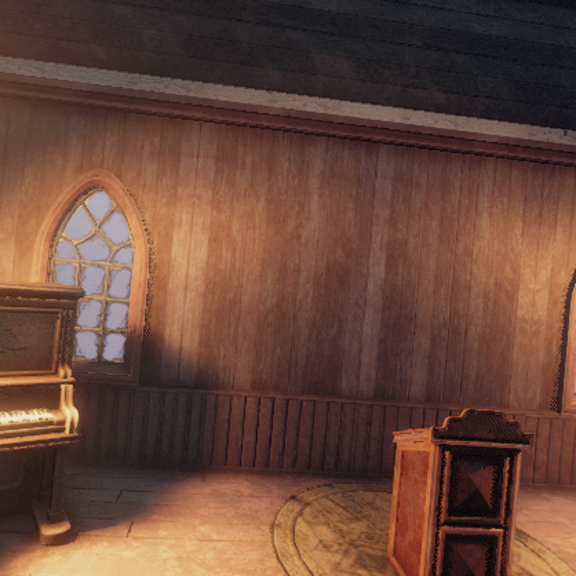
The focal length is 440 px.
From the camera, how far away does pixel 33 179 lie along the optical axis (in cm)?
442

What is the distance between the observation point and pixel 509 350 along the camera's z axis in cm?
537

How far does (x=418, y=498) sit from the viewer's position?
10.5 ft

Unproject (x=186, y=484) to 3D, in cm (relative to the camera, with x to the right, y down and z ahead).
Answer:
(-102, 194, 433)

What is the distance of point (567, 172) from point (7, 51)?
6.42m

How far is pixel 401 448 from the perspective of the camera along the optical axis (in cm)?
342

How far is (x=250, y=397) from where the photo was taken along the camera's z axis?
4809 millimetres

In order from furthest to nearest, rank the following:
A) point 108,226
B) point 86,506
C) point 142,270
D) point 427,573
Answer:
1. point 108,226
2. point 142,270
3. point 86,506
4. point 427,573

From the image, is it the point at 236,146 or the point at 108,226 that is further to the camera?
the point at 108,226

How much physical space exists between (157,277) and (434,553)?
11.2 ft

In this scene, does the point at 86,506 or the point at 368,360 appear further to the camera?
the point at 368,360

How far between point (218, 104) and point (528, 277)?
13.3 ft

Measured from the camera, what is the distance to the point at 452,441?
2955 millimetres

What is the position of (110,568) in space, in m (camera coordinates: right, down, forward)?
(-1.22, 1.92, 2.96)

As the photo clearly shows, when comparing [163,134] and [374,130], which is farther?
[374,130]

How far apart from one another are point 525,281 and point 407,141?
216 cm

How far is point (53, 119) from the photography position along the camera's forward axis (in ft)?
14.6

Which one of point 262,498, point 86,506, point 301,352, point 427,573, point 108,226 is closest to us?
point 427,573

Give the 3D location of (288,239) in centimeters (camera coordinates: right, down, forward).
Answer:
(-1, -55, 490)

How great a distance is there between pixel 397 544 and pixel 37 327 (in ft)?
10.7

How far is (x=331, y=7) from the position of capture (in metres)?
4.99

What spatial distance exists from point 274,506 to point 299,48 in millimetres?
4783

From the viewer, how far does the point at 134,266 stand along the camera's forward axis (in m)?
4.57
